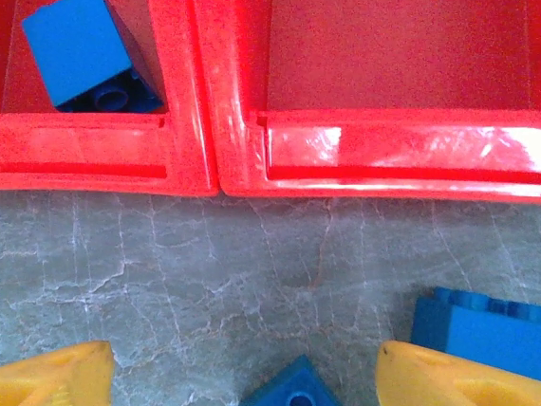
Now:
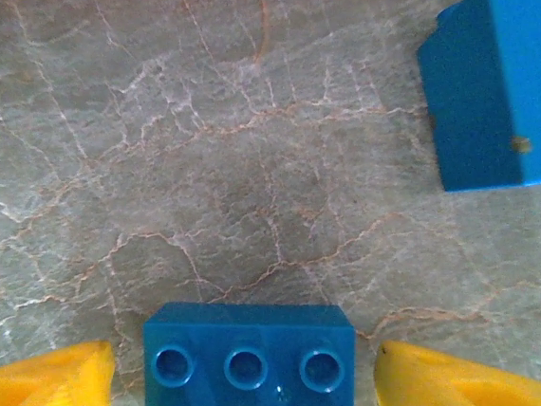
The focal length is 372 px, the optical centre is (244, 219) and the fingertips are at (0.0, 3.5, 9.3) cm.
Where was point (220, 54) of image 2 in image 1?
[285, 280]
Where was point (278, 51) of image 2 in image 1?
[326, 286]
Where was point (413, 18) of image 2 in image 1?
[425, 283]
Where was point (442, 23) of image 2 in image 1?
[440, 297]
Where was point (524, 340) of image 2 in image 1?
out of view
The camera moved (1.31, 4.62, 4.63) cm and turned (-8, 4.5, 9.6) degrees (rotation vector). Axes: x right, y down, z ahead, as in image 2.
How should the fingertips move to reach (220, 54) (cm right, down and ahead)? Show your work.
Same point in image 1: (285, 280)
Lens distortion: small
With the camera's turn undone = (285, 280) rotated by (8, -4.5, -9.6) degrees = (261, 222)
Shift in y = 222 − 54 = 168 px
Pixels from centre = 222 − 219 = 3 px
Depth = (focal length × move down − pixels from centre × move ahead) / shift = (372 × 4.62 − 3 × 4.63) / 168 = (1718.64 − 13.89) / 168 = 1704.75 / 168 = 10.1 cm
Right of the camera = (x − centre x) × depth / focal length = (220 − 244) × 10.1 / 372 = -0.7 cm
Down from the camera = (y − centre y) × depth / focal length = (54 − 219) × 10.1 / 372 = -4.5 cm
From the fingertips = (right, down, depth) − fingertips = (-0.7, -4.5, 10.1) − (0.0, 3.5, 9.3) = (-0.7, -8.0, 0.8) cm
Between the fingers? no
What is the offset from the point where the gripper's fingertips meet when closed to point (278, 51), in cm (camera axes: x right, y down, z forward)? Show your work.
Same point in image 1: (326, 286)
Lens distortion: small
With the camera's turn undone = (326, 286) rotated by (8, -4.5, -9.6) degrees = (300, 221)
Shift in y = 221 − 51 = 170 px
Pixels from centre = 221 − 219 = 2 px
Depth = (focal length × move down − pixels from centre × move ahead) / shift = (372 × 4.62 − 2 × 4.63) / 170 = (1718.64 − 9.26) / 170 = 1709.38 / 170 = 10.1 cm
Right of the camera = (x − centre x) × depth / focal length = (278 − 244) × 10.1 / 372 = 0.9 cm
Down from the camera = (y − centre y) × depth / focal length = (51 − 219) × 10.1 / 372 = -4.6 cm
From the fingertips = (right, down, depth) − fingertips = (0.9, -4.6, 10.1) − (0.0, 3.5, 9.3) = (0.9, -8.1, 0.8) cm
Between the fingers? no
